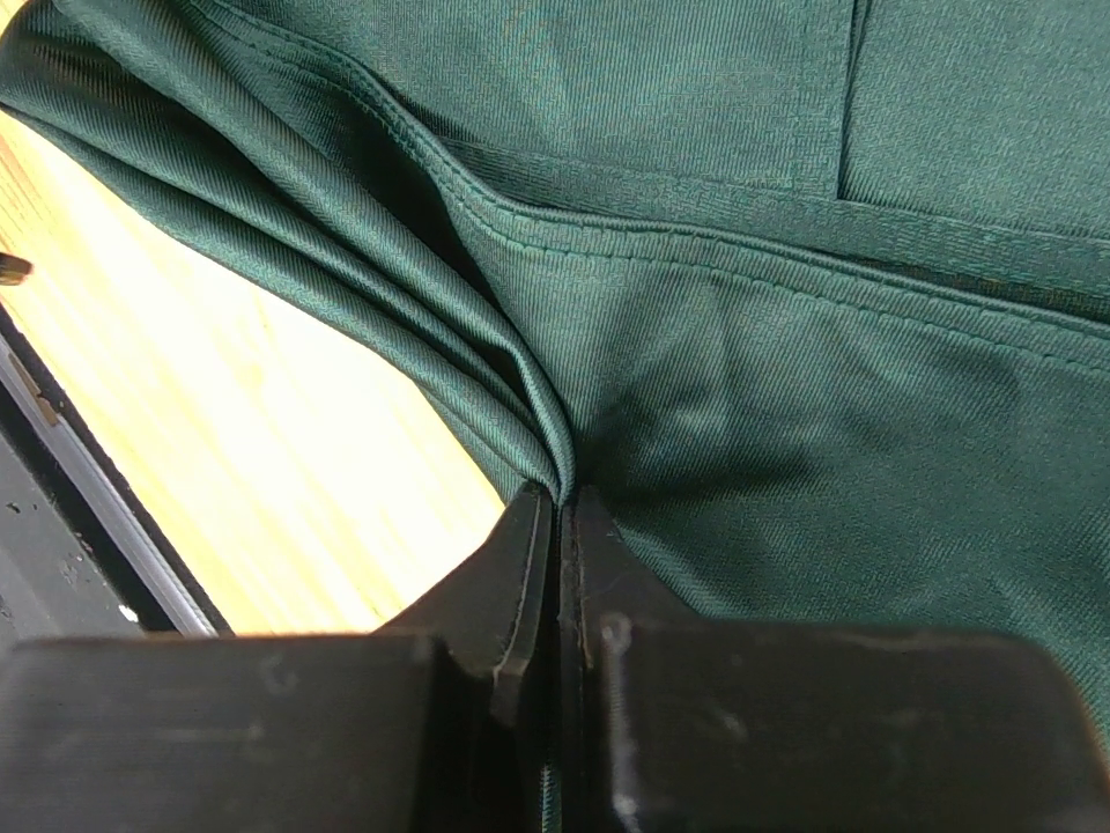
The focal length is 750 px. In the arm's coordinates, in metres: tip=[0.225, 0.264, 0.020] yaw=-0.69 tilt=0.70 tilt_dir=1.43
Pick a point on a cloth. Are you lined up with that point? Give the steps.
Cloth: at (823, 270)
Where the gripper would land if lowered straight down: (567, 485)
Gap right in the image ≈ 0.047 m
Gap up in the image ≈ 0.047 m
Image right, in the arm's axes = (cos(yaw), sin(yaw)) = (cos(-0.69), sin(-0.69)) = (0.771, -0.637)
Image up, in the arm's axes = (-sin(yaw), cos(yaw)) = (0.637, 0.771)
Move = gap right * image right + gap up * image up = 0.047 * (0.771, -0.637) + 0.047 * (0.637, 0.771) = (0.066, 0.006) m
Target = tip + move = (0.225, 0.264) + (0.066, 0.006) = (0.291, 0.270) m
Distance to move = sqrt(0.066^2 + 0.006^2) = 0.066 m
Lined up (within 0.02 m)? 0.066 >= 0.02, so no
